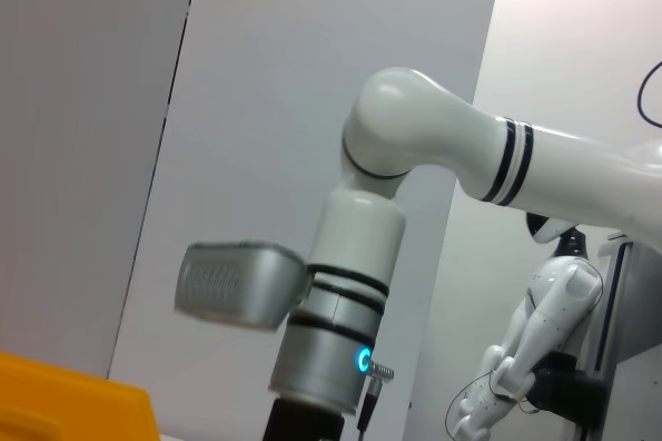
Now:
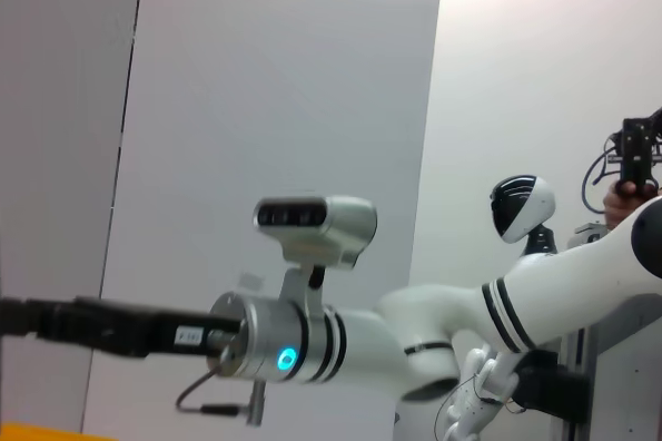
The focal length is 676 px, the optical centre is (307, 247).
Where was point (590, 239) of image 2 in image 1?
[622, 247]
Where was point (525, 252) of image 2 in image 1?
[555, 253]
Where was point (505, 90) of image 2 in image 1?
[552, 89]
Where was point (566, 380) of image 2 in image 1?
[583, 384]
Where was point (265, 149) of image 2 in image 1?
[308, 127]
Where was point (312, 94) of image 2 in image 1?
[359, 76]
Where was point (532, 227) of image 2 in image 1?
[564, 230]
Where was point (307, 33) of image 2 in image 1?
[361, 16]
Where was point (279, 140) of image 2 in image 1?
[323, 119]
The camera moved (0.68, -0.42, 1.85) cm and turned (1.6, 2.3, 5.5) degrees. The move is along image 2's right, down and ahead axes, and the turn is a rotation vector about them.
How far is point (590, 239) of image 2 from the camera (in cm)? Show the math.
Same point in image 1: (622, 247)
Lens distortion: small
Without the rotation = (622, 247) rotated by (-1.6, -2.3, -5.5) degrees = (589, 237)
Shift in y = 237 - 239 = -2 px, too small to triangulate
Depth by eye: about 199.6 cm
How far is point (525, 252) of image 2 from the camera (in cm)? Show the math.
Same point in image 1: (555, 253)
Lens distortion: small
Without the rotation = (555, 253) rotated by (-1.6, -2.3, -5.5) degrees = (525, 249)
Shift in y = 249 - 252 = -3 px, too small to triangulate
Depth by eye: about 208.5 cm
